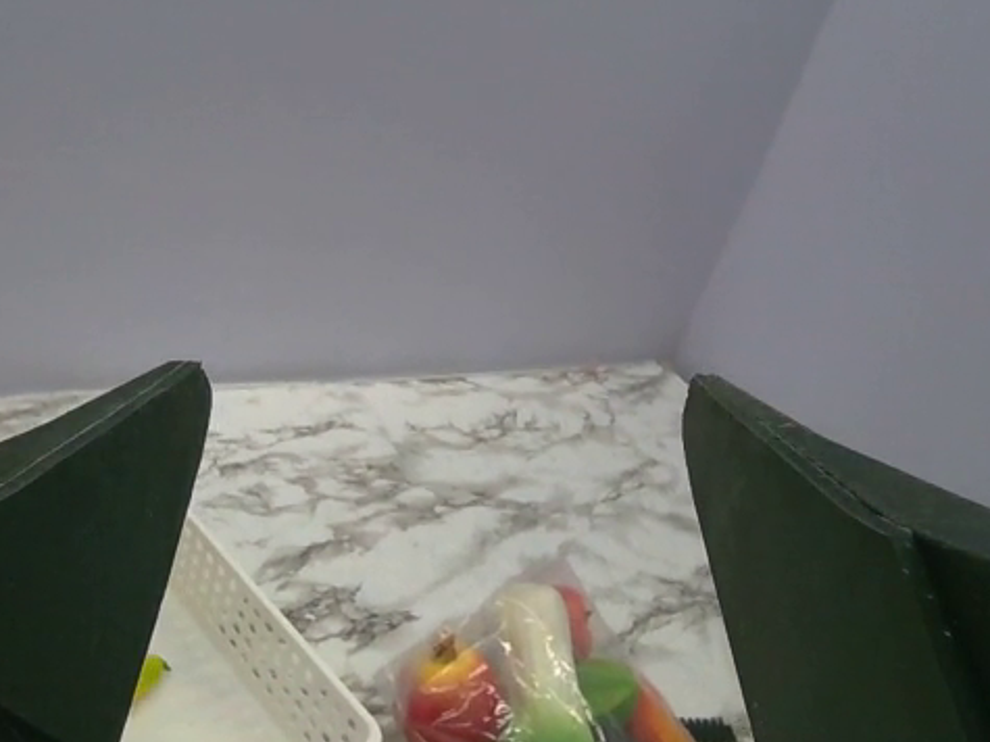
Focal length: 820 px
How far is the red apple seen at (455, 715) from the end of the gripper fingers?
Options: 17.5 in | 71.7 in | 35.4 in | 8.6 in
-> 17.5 in
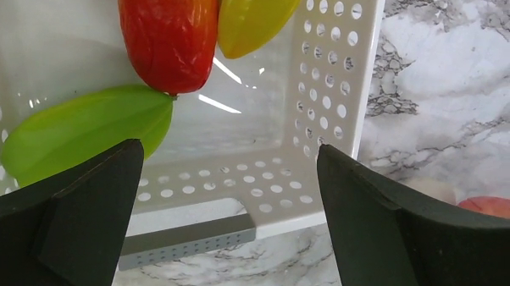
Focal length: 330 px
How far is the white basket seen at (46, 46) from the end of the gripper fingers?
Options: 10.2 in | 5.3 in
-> 5.3 in
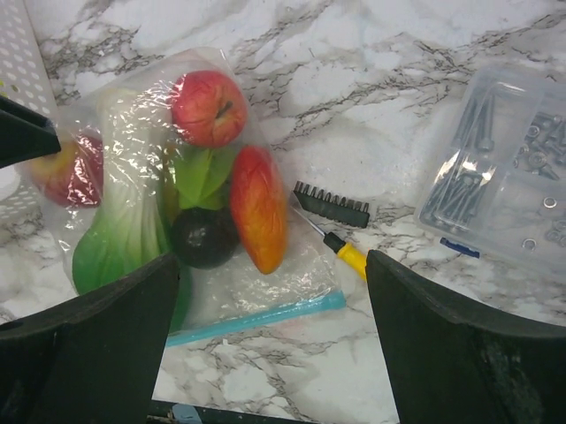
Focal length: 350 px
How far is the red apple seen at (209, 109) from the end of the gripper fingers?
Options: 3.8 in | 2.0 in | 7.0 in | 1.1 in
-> 7.0 in
